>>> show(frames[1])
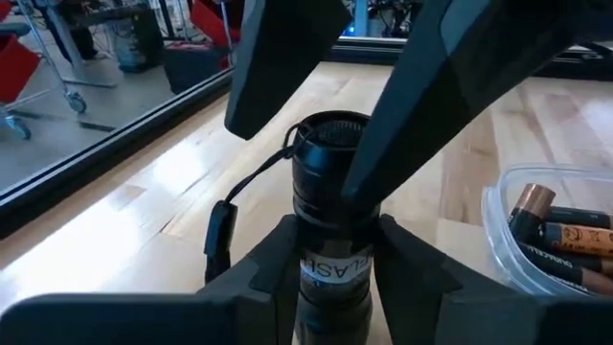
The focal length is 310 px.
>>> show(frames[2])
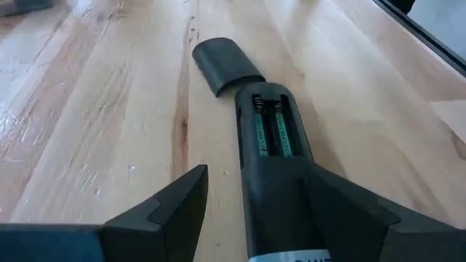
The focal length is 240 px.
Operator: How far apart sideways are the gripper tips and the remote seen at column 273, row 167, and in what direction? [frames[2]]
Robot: Right: 9 millimeters
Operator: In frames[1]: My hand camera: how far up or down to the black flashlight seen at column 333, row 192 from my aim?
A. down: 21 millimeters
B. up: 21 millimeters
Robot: B
